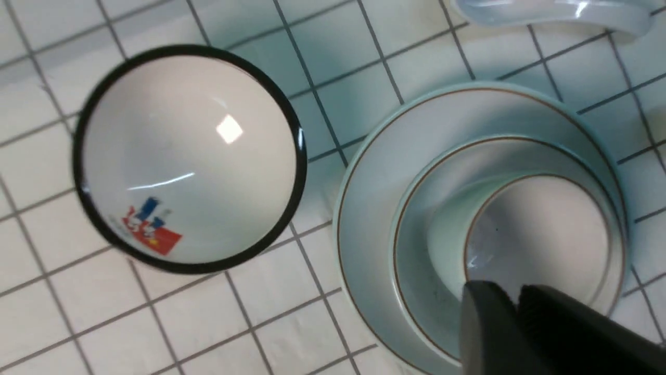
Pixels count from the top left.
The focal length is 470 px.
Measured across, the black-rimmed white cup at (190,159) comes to 4.4 inches.
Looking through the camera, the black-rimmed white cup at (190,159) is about 10.3 inches away.
